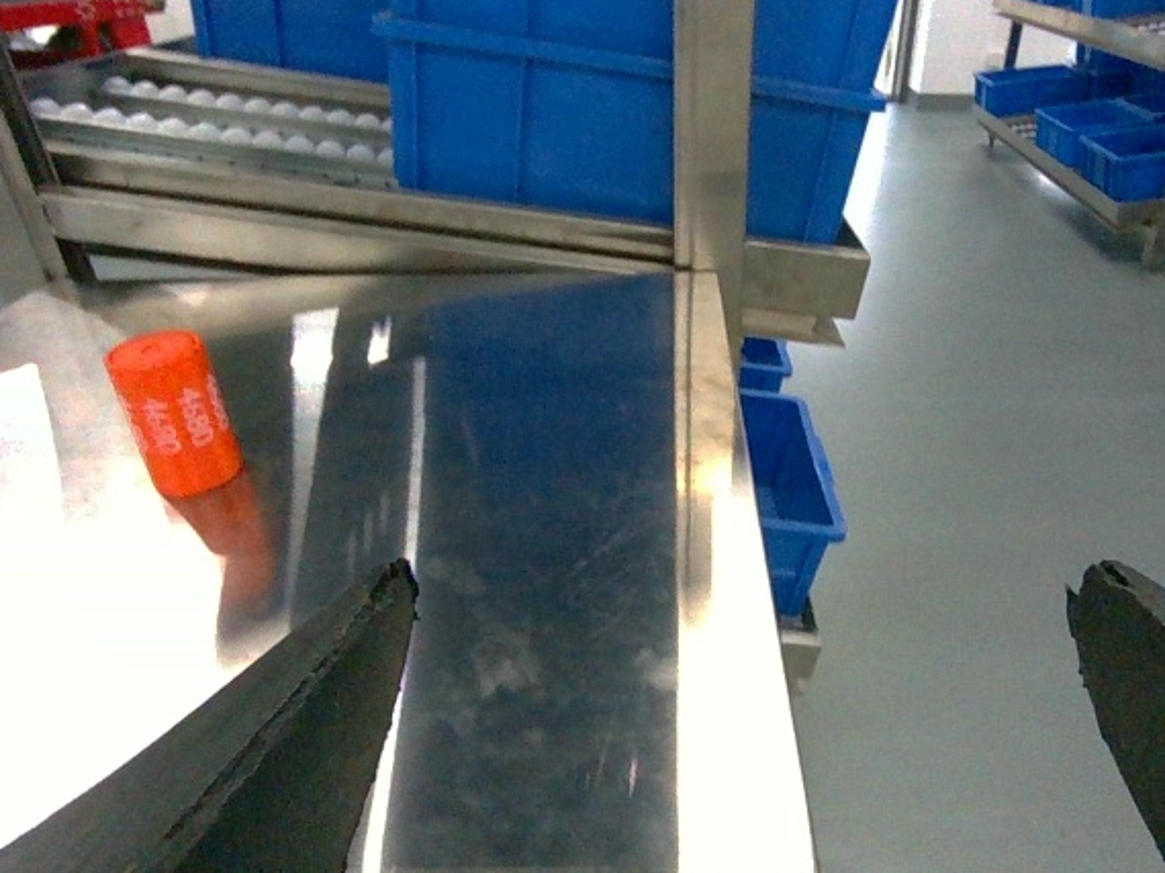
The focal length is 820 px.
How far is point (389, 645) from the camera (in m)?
0.097
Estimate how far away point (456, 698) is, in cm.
34.0
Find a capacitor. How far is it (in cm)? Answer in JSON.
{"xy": [172, 414], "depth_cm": 43.5}
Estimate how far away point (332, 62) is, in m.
1.187
